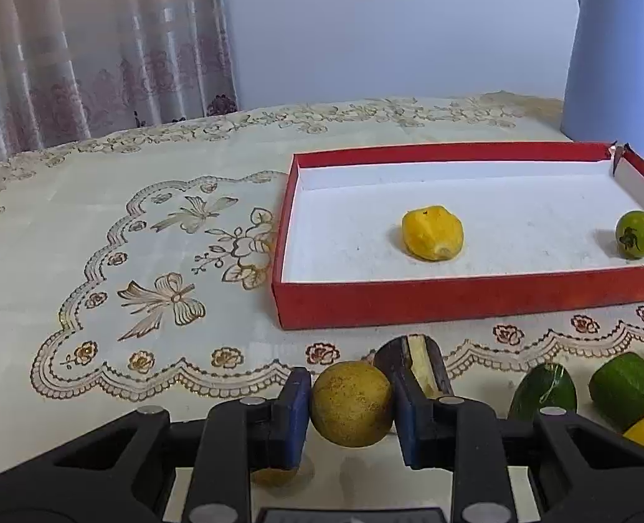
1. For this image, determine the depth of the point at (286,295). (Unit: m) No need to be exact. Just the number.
0.25
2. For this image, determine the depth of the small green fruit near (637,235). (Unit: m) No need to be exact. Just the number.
0.27
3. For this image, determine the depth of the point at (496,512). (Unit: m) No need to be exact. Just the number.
0.06
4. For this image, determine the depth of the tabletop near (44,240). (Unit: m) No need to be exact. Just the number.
0.39
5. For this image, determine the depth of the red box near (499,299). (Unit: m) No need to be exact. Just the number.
0.25
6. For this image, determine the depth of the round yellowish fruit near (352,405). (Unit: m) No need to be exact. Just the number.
0.13
